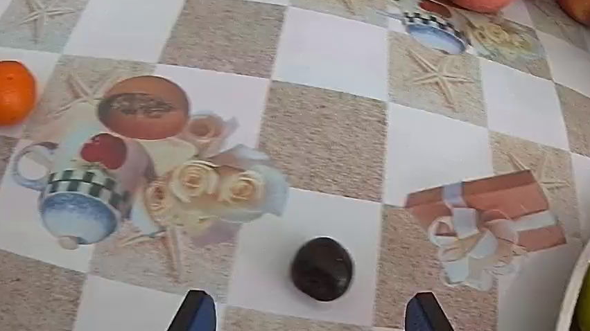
Operator: Determine the physical width of the dark plum. In cm, please. No need to be exact.
Robot: 3 cm.
Operator: Depth reading at the orange (cm)? No need to be exact.
Robot: 18 cm.
